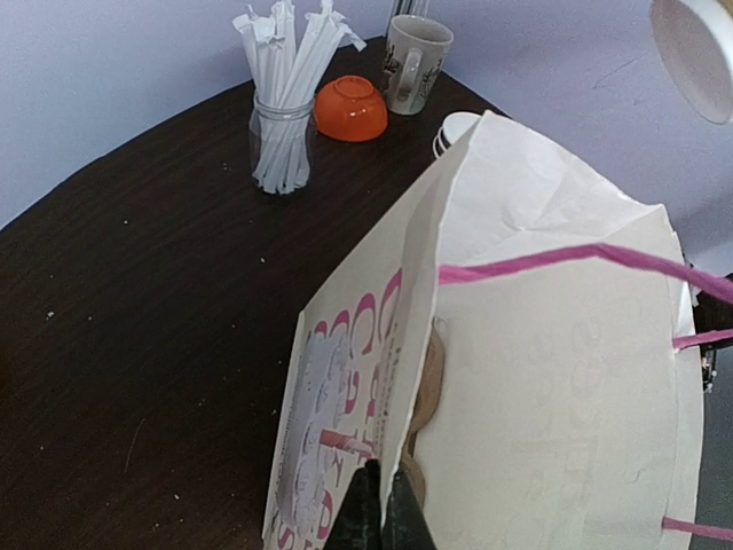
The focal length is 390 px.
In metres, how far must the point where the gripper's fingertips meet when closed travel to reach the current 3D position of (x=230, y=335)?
0.295

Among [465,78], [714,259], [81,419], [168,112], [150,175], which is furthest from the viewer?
[465,78]

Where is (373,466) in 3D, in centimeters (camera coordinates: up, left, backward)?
(-4.4, 0.1, -8.7)

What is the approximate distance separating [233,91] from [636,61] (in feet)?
2.132

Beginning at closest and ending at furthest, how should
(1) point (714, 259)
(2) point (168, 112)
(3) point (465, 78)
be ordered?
(2) point (168, 112), (1) point (714, 259), (3) point (465, 78)

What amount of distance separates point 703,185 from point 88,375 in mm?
902

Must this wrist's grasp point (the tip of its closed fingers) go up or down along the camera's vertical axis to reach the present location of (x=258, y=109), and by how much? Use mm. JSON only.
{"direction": "up", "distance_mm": 224}

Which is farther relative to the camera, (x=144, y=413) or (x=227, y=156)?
(x=227, y=156)

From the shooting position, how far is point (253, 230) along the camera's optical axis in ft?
1.347

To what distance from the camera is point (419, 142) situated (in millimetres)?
536

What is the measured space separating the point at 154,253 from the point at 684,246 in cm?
84.8

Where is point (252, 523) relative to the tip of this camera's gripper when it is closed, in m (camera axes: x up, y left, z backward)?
(-0.151, 0.109, -0.183)

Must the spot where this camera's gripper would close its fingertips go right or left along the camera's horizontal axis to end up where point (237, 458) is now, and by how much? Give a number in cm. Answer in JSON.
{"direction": "left", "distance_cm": 12.4}

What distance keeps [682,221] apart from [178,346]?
2.618ft

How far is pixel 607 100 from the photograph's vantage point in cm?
53.0

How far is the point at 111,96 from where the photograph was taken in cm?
38.0

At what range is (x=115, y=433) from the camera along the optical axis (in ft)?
0.922

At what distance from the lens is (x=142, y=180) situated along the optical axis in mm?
412

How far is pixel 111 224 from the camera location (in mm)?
375

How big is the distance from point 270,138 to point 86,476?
378 mm

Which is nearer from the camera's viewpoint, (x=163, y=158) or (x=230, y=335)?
(x=230, y=335)

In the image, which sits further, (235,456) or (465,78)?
(465,78)

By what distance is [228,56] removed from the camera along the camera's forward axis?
1.577ft

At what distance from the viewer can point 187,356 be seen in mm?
332

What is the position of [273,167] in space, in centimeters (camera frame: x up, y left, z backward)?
(13.0, 11.5, -39.9)

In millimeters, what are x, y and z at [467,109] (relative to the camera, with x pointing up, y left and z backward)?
(307, -156, -610)

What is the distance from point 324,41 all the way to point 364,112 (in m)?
0.198
